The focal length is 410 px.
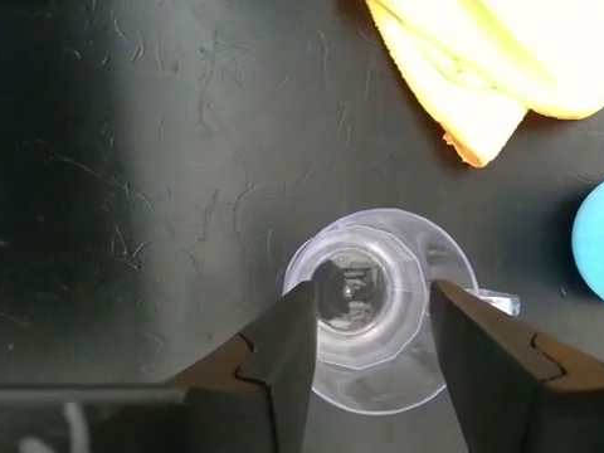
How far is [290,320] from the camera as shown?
8.0 centimetres

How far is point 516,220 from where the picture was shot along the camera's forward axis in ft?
0.759

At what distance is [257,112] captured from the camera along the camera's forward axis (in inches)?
8.92

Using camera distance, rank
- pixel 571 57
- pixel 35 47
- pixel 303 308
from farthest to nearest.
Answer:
1. pixel 35 47
2. pixel 571 57
3. pixel 303 308

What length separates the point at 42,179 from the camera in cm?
21.9

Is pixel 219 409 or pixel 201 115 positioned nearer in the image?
pixel 219 409

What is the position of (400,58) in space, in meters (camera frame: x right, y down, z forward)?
(0.056, -0.095, 0.225)

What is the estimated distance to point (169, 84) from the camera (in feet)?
0.738

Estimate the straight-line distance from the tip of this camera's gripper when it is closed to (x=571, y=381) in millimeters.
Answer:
57

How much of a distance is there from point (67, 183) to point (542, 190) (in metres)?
0.266

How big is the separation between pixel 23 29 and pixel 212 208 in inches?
5.20

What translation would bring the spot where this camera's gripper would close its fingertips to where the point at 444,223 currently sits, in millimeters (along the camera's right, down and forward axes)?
(63, -22, 121)

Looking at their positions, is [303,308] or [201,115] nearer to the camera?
[303,308]

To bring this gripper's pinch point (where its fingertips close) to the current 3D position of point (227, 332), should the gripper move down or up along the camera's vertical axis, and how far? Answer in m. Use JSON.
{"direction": "down", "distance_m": 0.036}

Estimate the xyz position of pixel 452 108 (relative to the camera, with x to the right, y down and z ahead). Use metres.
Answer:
(0.083, -0.065, 0.218)

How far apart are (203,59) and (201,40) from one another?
0.035ft

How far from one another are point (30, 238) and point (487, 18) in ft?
0.846

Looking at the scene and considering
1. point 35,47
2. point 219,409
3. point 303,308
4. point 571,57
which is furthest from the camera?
point 35,47

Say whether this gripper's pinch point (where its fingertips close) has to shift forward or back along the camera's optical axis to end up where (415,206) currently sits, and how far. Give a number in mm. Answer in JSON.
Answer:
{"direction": "forward", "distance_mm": 120}

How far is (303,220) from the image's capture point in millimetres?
224

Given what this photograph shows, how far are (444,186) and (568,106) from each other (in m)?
0.080

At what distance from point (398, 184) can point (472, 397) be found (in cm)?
16.2

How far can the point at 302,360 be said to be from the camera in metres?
0.081

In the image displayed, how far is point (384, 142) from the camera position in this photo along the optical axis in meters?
0.230

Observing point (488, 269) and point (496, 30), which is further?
point (488, 269)

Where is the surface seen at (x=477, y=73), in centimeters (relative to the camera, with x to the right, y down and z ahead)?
(9.8, -8.5, 21.9)

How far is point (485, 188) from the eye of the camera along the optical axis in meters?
0.231
